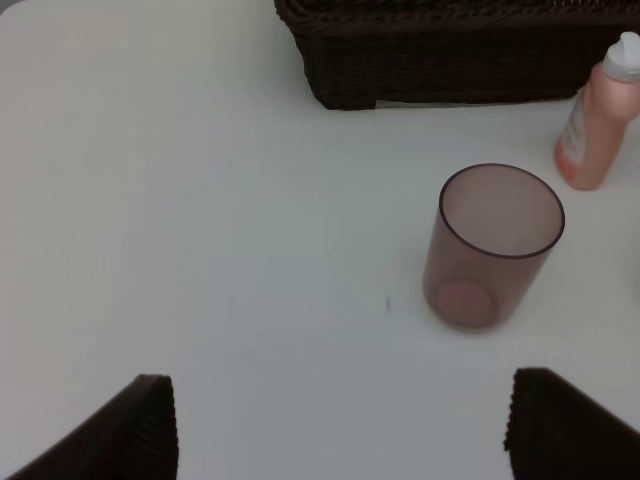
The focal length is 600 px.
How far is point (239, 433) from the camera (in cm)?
36.2
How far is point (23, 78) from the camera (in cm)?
54.7
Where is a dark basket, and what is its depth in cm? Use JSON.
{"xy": [370, 50], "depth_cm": 46.6}
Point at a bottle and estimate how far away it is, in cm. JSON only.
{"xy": [607, 104], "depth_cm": 41.9}
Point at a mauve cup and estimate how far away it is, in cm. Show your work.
Location: (498, 227)
Edge pixels: (478, 327), (511, 166)
Span in the image = √((511 − 478)² + (327 − 166)²) = 164 px
Physical span ≈ 10.4 cm
Distance = focal length × physical span ÷ span in the image = 600 × 10.4 ÷ 164 = 38.0 cm
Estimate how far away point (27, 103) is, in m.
0.53
